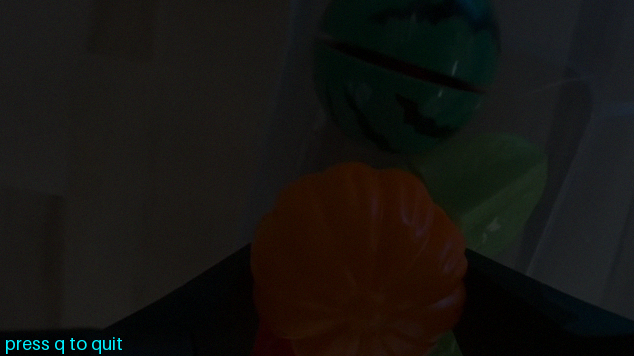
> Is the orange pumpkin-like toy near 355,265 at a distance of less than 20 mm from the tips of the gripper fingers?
no
